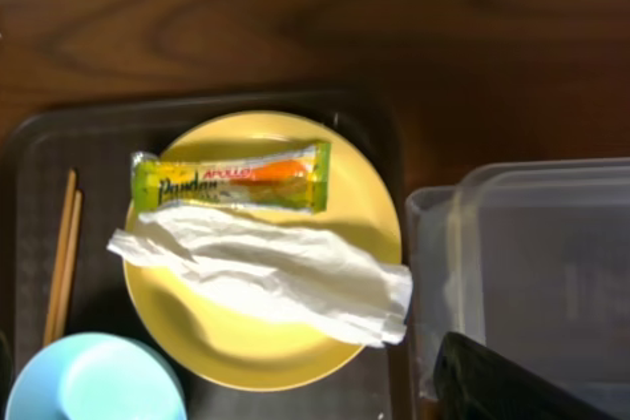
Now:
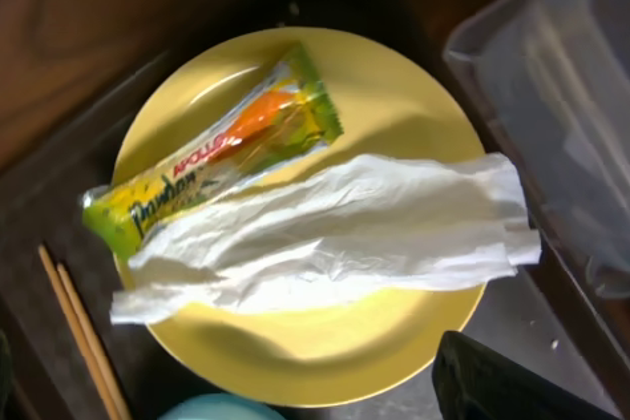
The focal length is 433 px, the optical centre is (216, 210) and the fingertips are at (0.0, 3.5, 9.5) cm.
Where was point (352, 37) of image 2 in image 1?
[362, 157]
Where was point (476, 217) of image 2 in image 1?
[376, 304]
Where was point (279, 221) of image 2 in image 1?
[253, 245]
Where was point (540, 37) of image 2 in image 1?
[453, 217]
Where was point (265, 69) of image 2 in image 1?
[299, 146]
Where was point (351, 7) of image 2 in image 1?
[369, 139]
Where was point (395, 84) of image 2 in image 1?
[370, 199]
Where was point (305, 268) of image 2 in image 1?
[255, 282]
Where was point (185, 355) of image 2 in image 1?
[138, 301]
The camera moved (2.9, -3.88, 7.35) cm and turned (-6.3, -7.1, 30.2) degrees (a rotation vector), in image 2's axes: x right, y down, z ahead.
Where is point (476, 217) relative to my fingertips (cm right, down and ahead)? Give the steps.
Same point in image 1: (376, 304)
Lens distortion: small
With the camera's turn undone = (376, 304) rotated by (6.3, 7.1, -30.2) degrees = (452, 150)
Parallax in y = 150 - 217 = -67 px
Pixels from centre = 150 - 210 = -60 px
Depth = (focal length * move down - pixels from centre * move ahead) / parallax = (433 * (-3.88) - (-60) * 7.35) / (-67) = (-1680.04 - (-441)) / (-67) = -1239.04 / (-67) = 18.5 cm
Right of the camera = (x - centre x) * depth / focal length = (476 - 216) * 18.5 / 433 = 11.1 cm
Down from the camera = (y - centre y) * depth / focal length = (217 - 210) * 18.5 / 433 = 0.3 cm
Offset = (right, down, depth) - fingertips = (11.1, 0.3, 18.5) - (0.0, 3.5, 9.5) = (11.1, -3.2, 9.0) cm
Is that point where the fingertips would close? no
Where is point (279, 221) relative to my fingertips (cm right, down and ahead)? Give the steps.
Same point in image 1: (253, 245)
Lens distortion: small
With the camera's turn undone = (253, 245) rotated by (6.3, 7.1, -30.2) degrees = (306, 162)
Parallax in y = 162 - 221 = -59 px
Pixels from centre = 162 - 210 = -48 px
Depth = (focal length * move down - pixels from centre * move ahead) / parallax = (433 * (-3.88) - (-48) * 7.35) / (-59) = (-1680.04 - (-352.8)) / (-59) = -1327.24 / (-59) = 22.5 cm
Right of the camera = (x - centre x) * depth / focal length = (279 - 216) * 22.5 / 433 = 3.3 cm
Down from the camera = (y - centre y) * depth / focal length = (221 - 210) * 22.5 / 433 = 0.6 cm
Offset = (right, down, depth) - fingertips = (3.3, 0.6, 22.5) - (0.0, 3.5, 9.5) = (3.3, -2.9, 13.0) cm
Is that point where the fingertips would close? no
